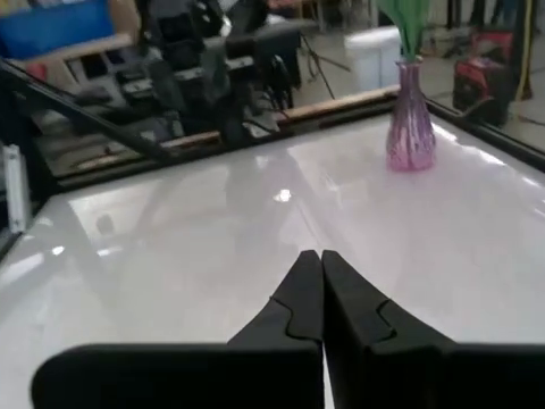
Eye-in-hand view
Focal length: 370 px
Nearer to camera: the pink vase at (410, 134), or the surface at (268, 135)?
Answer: The pink vase at (410, 134).
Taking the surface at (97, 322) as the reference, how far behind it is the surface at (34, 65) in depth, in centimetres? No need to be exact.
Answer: 180 cm.
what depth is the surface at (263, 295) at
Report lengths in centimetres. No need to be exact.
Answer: 37 cm.
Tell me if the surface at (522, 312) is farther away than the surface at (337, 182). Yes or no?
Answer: No.
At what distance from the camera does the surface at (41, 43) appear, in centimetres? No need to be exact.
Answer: 214 cm.
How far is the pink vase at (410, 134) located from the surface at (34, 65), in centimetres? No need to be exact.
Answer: 243 cm.
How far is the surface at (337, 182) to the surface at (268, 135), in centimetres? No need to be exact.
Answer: 24 cm.
